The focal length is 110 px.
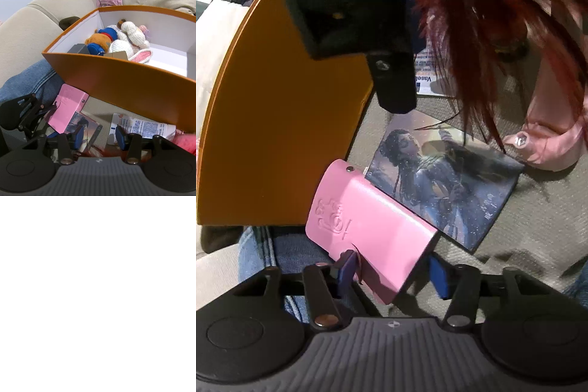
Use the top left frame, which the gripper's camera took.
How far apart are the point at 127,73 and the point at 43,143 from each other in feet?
0.33

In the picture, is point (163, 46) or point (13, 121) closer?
point (13, 121)

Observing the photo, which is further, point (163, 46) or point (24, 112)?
point (163, 46)

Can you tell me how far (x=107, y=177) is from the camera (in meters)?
0.04

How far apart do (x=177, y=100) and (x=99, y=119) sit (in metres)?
0.15

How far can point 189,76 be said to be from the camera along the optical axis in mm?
189

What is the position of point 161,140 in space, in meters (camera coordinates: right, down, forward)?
(0.050, 0.033, 0.075)

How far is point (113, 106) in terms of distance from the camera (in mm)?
222

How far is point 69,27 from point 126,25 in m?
0.13

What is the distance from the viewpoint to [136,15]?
218 millimetres

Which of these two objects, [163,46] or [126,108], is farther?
[163,46]

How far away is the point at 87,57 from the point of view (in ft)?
0.41

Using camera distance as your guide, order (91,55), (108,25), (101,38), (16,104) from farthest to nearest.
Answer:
1. (108,25)
2. (101,38)
3. (16,104)
4. (91,55)

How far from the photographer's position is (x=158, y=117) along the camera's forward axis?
0.514ft

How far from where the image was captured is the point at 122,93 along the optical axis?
160 millimetres

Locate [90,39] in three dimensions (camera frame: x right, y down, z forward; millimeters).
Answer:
(-19, -148, 256)

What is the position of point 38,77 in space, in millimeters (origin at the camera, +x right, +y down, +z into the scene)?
(-134, -46, 228)

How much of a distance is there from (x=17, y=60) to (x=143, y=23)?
383 millimetres

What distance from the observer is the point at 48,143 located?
8.1cm

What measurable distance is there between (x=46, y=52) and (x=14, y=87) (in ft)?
0.40

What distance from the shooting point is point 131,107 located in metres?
0.18

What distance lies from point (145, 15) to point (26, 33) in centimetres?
36.9

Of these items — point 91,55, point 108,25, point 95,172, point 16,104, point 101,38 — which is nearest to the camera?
point 95,172
